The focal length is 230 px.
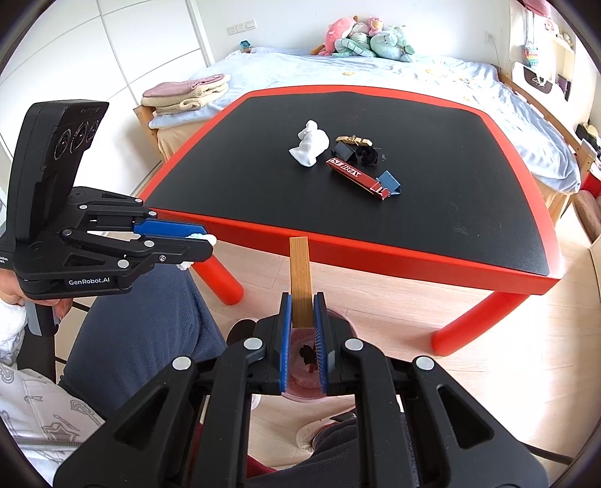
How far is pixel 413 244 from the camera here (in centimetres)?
22.1

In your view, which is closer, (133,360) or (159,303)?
(133,360)

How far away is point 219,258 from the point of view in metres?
0.838

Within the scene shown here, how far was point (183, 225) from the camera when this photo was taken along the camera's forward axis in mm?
165

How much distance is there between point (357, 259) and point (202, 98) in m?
0.888

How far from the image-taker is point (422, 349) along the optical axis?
0.546 meters

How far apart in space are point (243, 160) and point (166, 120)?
31.15 inches

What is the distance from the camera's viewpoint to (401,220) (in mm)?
241

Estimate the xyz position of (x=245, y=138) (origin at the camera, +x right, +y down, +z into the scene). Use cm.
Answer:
(-10.5, -20.3, 40.8)

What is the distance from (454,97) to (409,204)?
0.773 m

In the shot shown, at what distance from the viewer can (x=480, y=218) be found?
0.730 ft

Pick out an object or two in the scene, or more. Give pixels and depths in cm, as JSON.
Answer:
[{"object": "pink bin", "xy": [300, 379], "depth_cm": 53.3}, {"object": "wooden strip", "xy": [300, 281], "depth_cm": 13.3}]

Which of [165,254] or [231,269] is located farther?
[231,269]

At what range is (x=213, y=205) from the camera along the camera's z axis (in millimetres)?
305

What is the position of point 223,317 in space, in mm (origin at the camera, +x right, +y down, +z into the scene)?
(-250, 242, 704)

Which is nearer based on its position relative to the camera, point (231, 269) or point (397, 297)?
point (397, 297)

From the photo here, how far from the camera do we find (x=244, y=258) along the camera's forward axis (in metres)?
0.823

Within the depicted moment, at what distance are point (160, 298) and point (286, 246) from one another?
175mm
